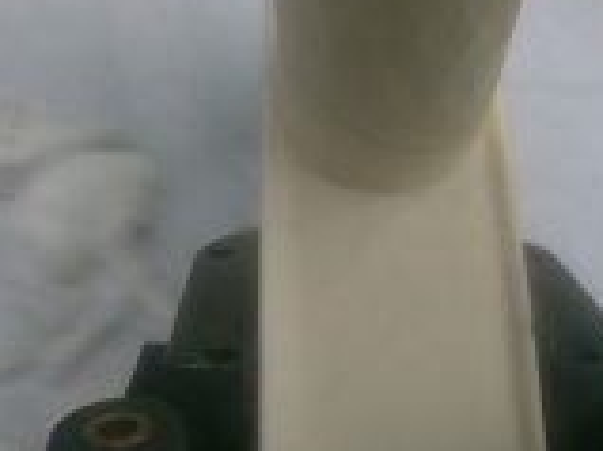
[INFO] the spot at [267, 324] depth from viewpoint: 8.4 centimetres
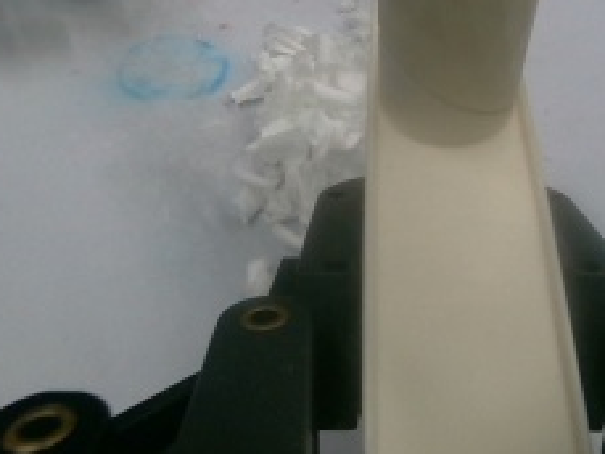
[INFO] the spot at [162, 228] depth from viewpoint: 22.3 centimetres
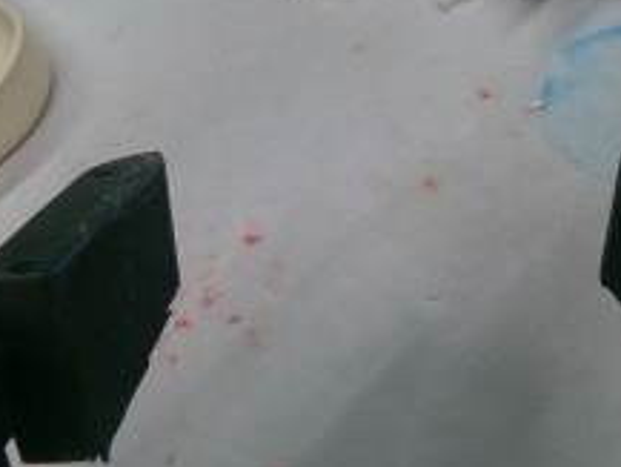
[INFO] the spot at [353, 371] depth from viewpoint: 13.0 centimetres
